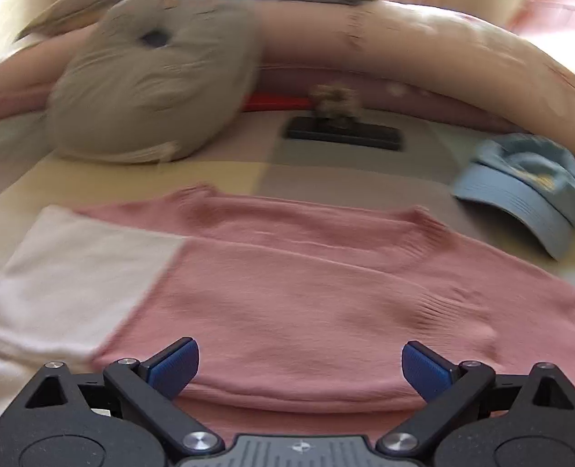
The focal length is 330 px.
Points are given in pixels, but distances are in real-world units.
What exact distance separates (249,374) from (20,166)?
0.532 metres

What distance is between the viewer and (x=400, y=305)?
0.645 ft

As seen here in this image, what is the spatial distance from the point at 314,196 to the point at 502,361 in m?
0.209

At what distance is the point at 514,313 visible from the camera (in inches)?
7.37

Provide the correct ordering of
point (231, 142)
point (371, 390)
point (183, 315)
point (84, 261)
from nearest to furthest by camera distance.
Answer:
point (371, 390) → point (183, 315) → point (84, 261) → point (231, 142)

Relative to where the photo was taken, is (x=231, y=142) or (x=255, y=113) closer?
(x=231, y=142)

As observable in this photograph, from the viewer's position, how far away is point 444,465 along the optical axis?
0.042 meters

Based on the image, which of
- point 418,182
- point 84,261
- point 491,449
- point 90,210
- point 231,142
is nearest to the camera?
point 491,449

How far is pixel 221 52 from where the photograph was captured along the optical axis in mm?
389

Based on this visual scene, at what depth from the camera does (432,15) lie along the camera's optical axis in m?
0.499

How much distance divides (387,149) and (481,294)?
0.252m

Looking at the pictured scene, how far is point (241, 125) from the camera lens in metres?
0.480

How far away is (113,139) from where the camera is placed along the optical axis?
34.9 cm

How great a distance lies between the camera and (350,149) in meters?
0.404

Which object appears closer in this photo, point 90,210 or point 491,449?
point 491,449

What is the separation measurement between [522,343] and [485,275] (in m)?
0.063

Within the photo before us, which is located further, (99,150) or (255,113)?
(255,113)

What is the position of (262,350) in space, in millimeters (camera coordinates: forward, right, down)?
(173, -14, 62)

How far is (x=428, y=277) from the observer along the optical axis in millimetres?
218

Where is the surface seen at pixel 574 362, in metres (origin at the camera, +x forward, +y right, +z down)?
(0.147, 0.185, 0.078)

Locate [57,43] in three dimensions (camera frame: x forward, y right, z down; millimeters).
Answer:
(537, -511, -438)

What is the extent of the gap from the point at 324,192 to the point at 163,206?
0.478 feet

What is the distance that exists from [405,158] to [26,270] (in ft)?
1.350
